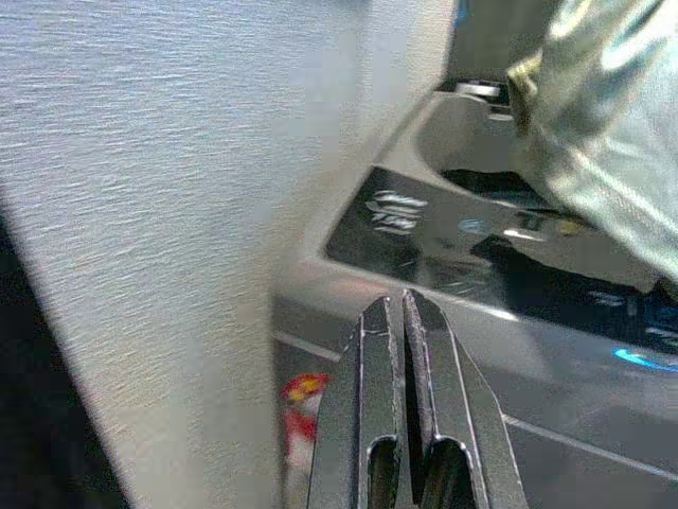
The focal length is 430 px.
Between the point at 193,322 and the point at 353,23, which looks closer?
the point at 193,322

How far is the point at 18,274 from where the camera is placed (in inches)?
10.00

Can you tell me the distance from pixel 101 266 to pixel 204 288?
0.12m

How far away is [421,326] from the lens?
0.09m

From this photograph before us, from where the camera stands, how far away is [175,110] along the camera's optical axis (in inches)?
12.63

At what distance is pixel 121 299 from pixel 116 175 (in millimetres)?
95

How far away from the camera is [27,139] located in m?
0.23

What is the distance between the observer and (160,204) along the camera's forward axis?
13.13 inches

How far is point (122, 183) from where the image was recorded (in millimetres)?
296

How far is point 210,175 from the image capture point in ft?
1.24

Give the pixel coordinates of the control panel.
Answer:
(425, 228)

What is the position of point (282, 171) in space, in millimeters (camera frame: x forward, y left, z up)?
(494, 69, 92)

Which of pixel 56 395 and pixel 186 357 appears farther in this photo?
pixel 186 357

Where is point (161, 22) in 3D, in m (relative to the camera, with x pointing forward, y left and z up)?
(0.287, 0.121, 0.152)

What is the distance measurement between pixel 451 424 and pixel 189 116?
0.33 meters

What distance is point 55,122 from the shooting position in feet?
0.80

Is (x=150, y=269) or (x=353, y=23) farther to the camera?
(x=353, y=23)
